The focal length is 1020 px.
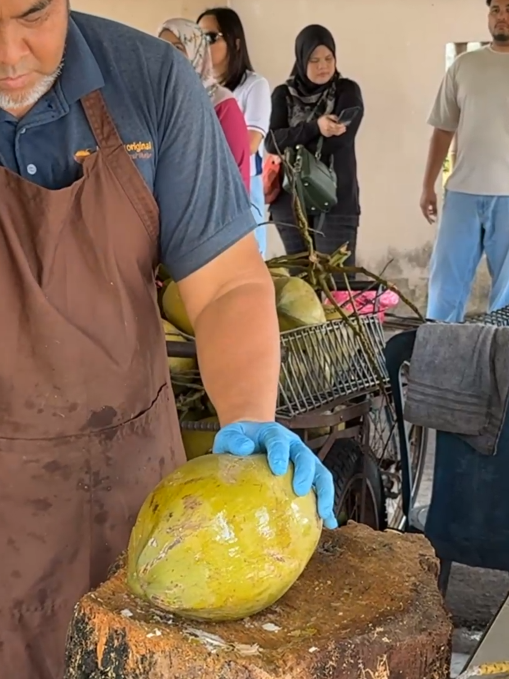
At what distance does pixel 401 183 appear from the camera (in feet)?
23.2

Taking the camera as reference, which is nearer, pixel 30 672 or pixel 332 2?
pixel 30 672

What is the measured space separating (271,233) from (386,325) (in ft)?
13.9

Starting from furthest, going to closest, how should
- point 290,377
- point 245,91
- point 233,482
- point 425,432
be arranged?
1. point 245,91
2. point 425,432
3. point 290,377
4. point 233,482

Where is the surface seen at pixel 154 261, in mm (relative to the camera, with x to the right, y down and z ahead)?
(-166, -129, 1694)

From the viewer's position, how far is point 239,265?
5.41 ft

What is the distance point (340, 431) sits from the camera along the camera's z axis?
2.70 m

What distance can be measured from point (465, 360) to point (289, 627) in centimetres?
153

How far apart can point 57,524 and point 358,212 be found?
466 cm

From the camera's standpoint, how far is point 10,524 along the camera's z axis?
63.7 inches

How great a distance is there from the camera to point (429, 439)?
421cm

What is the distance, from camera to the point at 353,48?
273 inches

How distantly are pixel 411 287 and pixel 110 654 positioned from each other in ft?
20.2

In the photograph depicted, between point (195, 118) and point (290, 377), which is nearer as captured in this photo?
point (195, 118)

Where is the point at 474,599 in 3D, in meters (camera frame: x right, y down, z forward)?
(0.71, 0.84, 3.30)

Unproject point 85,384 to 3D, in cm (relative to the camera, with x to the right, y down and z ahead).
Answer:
(-27, 7, 160)

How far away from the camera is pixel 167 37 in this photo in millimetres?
4044

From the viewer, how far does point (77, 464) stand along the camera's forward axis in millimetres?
1616

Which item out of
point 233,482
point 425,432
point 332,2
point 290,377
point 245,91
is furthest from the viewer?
point 332,2

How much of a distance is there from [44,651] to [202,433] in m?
0.99

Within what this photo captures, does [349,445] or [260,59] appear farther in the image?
[260,59]

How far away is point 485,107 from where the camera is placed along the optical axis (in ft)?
16.2

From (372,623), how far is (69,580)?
0.61 m
